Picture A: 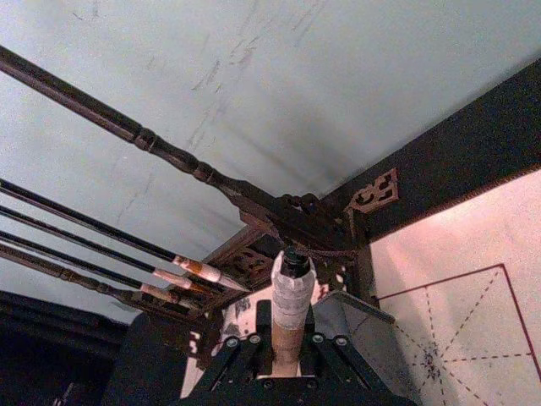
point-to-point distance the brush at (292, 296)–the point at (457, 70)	24 cm
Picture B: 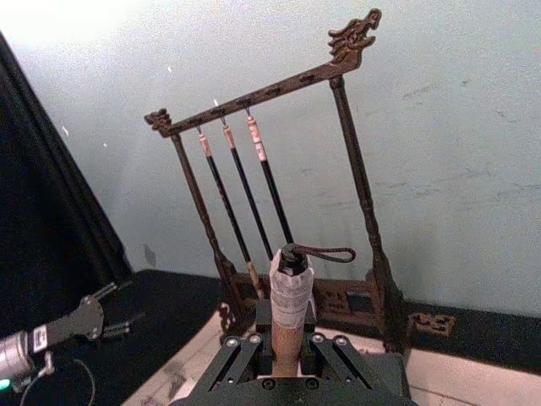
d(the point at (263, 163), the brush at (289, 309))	27 cm
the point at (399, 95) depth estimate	38 cm
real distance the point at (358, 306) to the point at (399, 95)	27 cm
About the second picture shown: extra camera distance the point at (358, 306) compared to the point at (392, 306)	8 cm
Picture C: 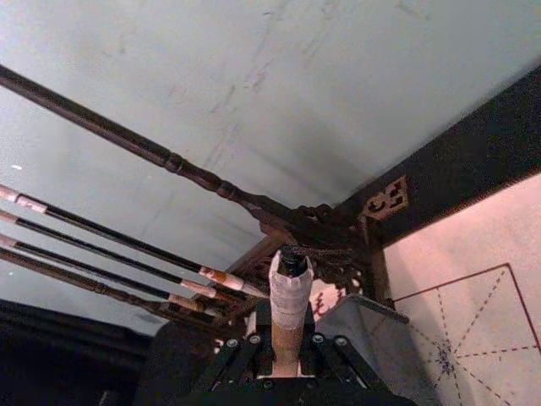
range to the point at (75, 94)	33 cm
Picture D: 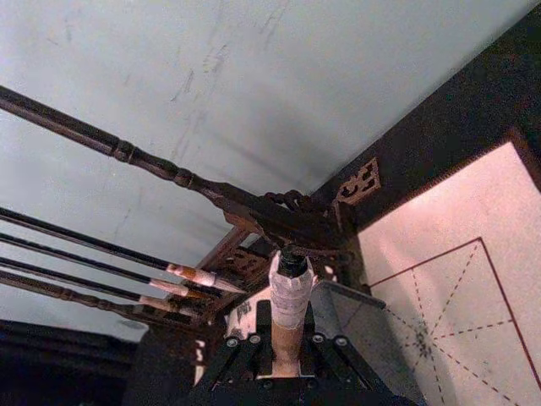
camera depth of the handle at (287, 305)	12 cm
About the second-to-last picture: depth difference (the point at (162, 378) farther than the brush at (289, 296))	61 cm
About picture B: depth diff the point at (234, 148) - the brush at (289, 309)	28 cm
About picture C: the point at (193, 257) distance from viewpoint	58 cm
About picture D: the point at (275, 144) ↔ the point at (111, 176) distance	21 cm
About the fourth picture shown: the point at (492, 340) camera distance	17 cm
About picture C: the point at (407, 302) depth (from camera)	26 cm
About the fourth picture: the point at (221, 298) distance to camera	36 cm
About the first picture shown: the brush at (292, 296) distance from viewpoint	12 cm
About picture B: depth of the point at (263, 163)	38 cm
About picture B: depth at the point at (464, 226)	40 cm
